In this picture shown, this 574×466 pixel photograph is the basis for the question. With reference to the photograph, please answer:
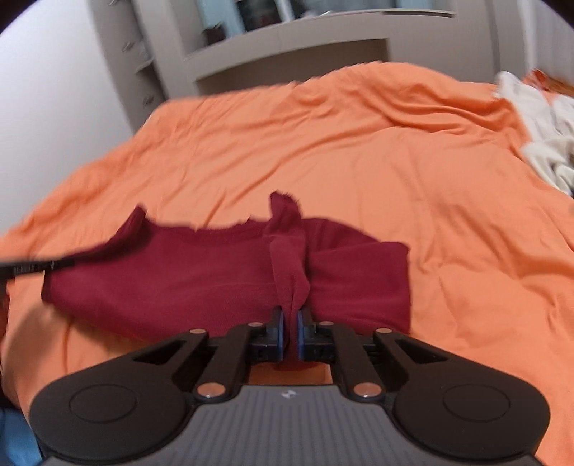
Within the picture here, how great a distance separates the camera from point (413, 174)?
16.12 inches

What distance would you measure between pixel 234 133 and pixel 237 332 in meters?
0.883

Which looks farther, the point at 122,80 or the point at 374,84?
the point at 122,80

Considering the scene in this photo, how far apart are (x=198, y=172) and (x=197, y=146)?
284 millimetres

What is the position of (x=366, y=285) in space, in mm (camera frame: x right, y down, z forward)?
(68, 32, 231)

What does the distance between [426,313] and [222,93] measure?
2.188m

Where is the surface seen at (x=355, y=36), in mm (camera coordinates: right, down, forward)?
(398, -1305, 1208)

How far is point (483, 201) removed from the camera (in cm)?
29.4

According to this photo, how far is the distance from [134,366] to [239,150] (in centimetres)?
71.4

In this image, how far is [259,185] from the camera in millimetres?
528

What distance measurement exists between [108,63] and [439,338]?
246.0cm

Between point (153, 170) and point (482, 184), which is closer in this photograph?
point (482, 184)

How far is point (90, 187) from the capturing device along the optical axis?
2.531 ft

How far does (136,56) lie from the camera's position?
1.547m

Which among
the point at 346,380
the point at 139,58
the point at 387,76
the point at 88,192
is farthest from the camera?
the point at 139,58

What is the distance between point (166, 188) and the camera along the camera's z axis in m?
0.656

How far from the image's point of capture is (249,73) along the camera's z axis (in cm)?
168.0

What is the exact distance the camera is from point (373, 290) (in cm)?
22.3

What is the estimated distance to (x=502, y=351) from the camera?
0.594 feet

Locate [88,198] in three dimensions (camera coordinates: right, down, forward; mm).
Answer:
(-737, -184, 755)

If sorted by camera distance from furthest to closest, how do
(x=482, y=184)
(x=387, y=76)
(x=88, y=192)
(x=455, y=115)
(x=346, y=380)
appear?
(x=88, y=192) > (x=387, y=76) > (x=455, y=115) > (x=482, y=184) > (x=346, y=380)

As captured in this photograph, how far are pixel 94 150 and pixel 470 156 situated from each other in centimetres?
213.4

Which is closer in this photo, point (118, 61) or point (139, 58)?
point (118, 61)
